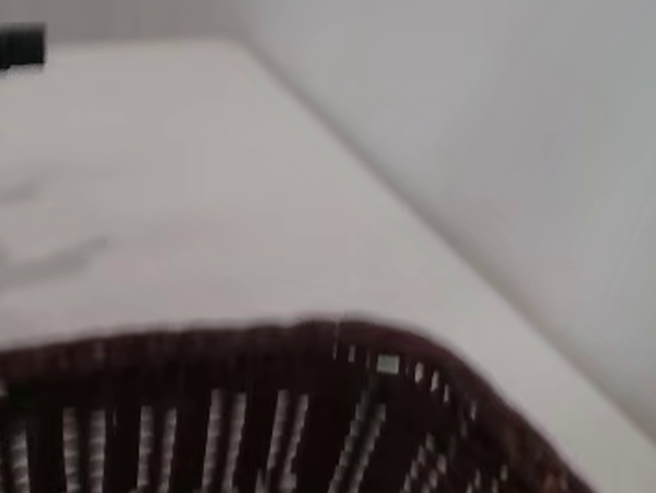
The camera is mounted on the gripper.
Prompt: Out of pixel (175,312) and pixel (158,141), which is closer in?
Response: pixel (175,312)

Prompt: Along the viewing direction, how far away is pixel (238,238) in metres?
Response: 0.664

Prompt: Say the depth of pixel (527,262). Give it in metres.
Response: 0.650

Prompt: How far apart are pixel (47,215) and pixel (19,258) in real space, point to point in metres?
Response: 0.047

